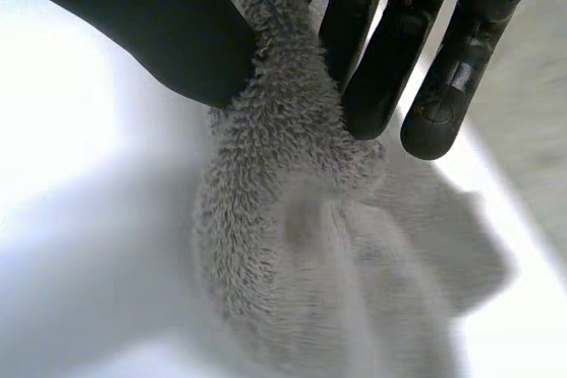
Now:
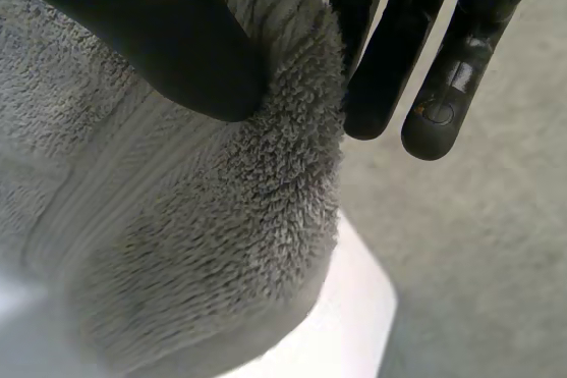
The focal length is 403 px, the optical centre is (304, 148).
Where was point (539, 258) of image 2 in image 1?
out of view
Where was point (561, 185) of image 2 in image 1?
out of view
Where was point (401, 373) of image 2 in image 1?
out of view
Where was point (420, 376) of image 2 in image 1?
out of view
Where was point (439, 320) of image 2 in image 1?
out of view
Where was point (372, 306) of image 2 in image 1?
out of view
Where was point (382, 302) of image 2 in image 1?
out of view
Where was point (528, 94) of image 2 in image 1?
out of view
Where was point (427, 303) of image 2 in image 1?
out of view
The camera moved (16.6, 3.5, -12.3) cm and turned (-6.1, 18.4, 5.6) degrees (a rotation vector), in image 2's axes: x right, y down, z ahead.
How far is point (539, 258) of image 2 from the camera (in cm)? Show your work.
In image 1: out of view, so can't triangulate
Depth by eye ≈ 69.1 cm
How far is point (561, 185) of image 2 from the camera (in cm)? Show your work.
In image 1: out of view, so can't triangulate
Depth by eye ≈ 65.1 cm
